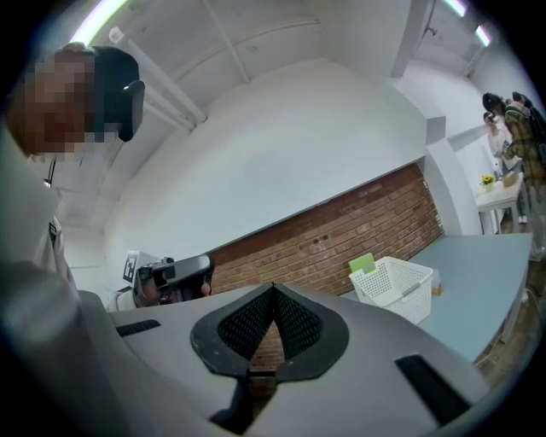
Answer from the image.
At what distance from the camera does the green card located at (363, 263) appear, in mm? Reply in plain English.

The distance from the camera to the green card located at (363, 263) is 681 mm.

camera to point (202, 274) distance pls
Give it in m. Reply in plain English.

From where the picture was taken, point (202, 274) is about 0.175 m away.

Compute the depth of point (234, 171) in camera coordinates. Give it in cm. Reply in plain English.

The estimated depth of point (234, 171) from the camera is 92.2 cm.

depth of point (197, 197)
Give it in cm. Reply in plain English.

Point (197, 197) has a depth from the camera of 97.8 cm.

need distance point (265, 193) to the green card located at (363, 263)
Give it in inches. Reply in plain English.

Point (265, 193) and the green card located at (363, 263) are 30.4 in apart.

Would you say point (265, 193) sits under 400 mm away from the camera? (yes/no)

no

